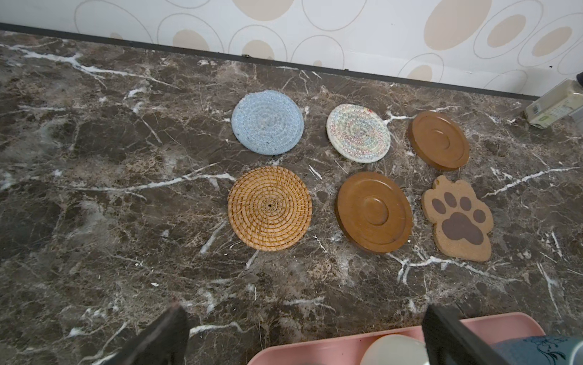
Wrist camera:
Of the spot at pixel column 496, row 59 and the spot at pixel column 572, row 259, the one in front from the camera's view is the spot at pixel column 572, row 259.
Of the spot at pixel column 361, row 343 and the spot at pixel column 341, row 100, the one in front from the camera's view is the spot at pixel column 361, row 343.
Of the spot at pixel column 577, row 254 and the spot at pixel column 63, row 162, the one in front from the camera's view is the spot at pixel column 63, row 162.
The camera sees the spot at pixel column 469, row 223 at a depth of 339 millimetres.
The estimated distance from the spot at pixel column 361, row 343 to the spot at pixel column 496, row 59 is 573 millimetres.
